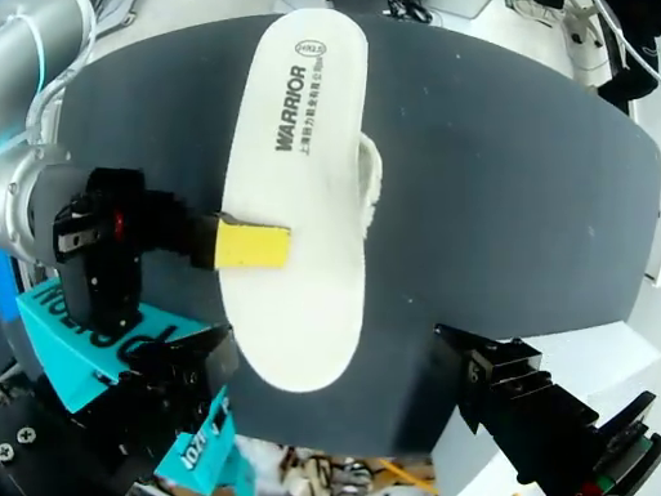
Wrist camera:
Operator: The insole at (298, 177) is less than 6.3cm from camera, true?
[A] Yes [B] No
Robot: B
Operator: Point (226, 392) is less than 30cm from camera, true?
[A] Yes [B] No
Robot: B
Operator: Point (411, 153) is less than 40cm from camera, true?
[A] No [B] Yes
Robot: B
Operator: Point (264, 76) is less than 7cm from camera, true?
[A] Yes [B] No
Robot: B
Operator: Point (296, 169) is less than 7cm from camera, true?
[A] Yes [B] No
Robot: B
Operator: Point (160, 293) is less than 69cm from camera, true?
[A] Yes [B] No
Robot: A
